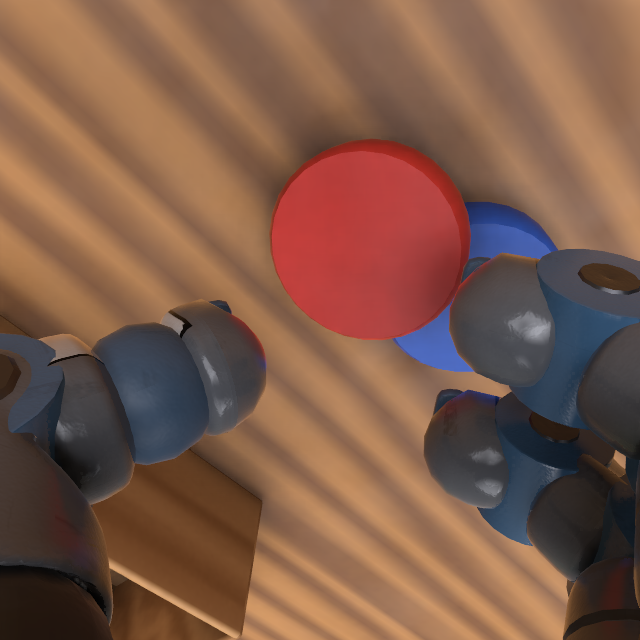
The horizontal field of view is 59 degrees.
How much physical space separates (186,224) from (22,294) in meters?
0.056

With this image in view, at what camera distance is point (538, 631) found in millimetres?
250

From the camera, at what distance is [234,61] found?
0.125 metres

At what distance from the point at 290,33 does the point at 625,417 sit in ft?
0.327

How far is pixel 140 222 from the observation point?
148 mm

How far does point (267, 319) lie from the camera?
163mm

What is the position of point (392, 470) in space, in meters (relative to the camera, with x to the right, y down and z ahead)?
(0.025, 0.053, 0.196)

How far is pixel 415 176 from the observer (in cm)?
12.1

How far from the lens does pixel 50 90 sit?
5.12 inches

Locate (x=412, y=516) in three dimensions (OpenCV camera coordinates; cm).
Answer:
(3.5, 7.3, 21.0)

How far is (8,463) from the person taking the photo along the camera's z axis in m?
0.066

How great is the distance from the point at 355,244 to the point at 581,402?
0.065 meters

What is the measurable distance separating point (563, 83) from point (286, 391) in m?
0.113

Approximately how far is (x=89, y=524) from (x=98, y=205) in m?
0.099

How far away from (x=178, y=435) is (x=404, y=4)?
97 mm

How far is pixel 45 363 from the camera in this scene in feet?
0.269

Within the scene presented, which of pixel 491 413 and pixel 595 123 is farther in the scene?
pixel 595 123

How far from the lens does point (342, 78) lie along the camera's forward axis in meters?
0.126

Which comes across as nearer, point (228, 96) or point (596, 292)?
point (596, 292)

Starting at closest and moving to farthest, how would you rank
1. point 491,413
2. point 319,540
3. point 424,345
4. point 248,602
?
point 491,413, point 424,345, point 319,540, point 248,602

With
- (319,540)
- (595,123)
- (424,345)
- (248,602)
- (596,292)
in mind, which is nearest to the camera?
(596,292)

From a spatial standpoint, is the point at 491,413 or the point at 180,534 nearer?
the point at 491,413

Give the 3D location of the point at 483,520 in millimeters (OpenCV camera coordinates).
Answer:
(61, 75, 209)
